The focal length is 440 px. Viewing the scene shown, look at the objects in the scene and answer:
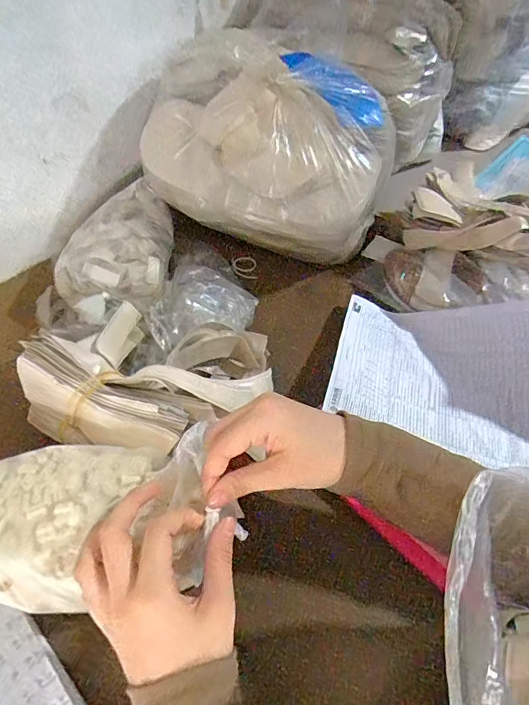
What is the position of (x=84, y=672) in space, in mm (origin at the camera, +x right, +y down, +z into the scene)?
(-133, 238, 323)

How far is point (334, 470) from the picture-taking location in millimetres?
301

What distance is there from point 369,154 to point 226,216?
0.175m

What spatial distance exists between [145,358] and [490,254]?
42.1 centimetres

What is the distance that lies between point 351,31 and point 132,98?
308mm

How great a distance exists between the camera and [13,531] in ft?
1.036

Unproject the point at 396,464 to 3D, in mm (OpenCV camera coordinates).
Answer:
(92, 79, 306)

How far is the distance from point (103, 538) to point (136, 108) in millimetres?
546

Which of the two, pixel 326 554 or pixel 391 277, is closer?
pixel 326 554

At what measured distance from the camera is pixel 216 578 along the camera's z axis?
0.914 ft

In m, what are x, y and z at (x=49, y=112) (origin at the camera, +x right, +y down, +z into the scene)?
(-0.259, -0.289, 0.523)

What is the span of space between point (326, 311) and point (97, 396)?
32.1 cm

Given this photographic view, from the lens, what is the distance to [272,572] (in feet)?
1.158

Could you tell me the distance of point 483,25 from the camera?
63.1 cm

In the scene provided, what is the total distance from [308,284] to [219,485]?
352mm

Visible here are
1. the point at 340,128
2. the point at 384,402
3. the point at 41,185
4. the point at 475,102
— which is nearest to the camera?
the point at 384,402

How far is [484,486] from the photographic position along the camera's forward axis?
251 mm

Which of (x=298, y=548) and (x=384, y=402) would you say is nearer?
(x=298, y=548)

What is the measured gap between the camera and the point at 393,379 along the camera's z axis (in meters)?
0.460

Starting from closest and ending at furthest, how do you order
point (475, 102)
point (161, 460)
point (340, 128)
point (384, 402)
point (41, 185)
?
1. point (161, 460)
2. point (384, 402)
3. point (340, 128)
4. point (41, 185)
5. point (475, 102)

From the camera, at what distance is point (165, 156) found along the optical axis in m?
0.513

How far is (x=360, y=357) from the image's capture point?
1.543 feet

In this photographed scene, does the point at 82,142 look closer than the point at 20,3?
No
